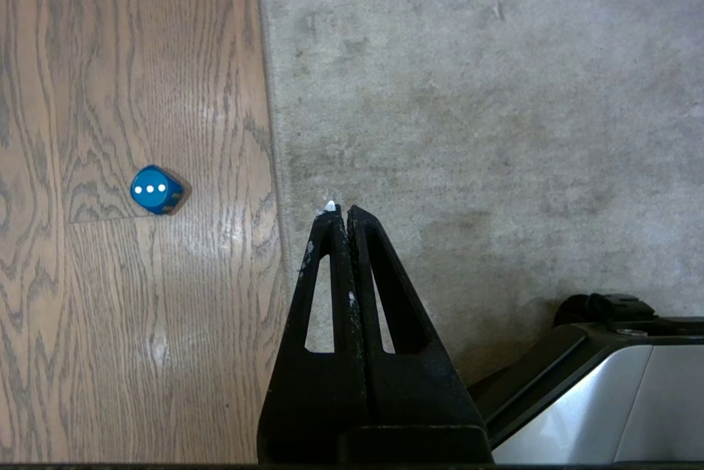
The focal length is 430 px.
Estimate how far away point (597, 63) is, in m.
0.554
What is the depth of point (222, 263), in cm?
57.0
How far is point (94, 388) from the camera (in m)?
0.576
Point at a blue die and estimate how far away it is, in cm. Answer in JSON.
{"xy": [156, 190], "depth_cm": 51.8}
